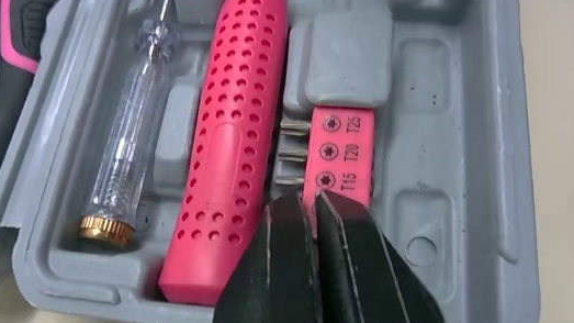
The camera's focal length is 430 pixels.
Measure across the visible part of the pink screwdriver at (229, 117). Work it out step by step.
Physical size ≈ 2.0 cm
Edges: (199, 111), (273, 127)
Apparent size = √((273 - 199)² + (127 - 111)²) = 76 px
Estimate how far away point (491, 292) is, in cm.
8.8
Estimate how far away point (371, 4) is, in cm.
12.7
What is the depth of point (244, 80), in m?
0.112
